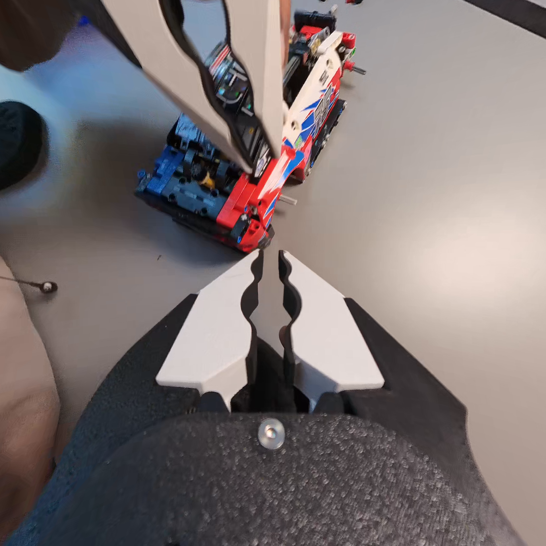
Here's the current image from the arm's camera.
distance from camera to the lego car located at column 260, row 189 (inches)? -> approximately 6.8 in
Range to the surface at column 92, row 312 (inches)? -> approximately 9.0 in
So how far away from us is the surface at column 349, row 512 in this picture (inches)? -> approximately 1.6 in
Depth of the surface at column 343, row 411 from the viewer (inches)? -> approximately 2.3 in
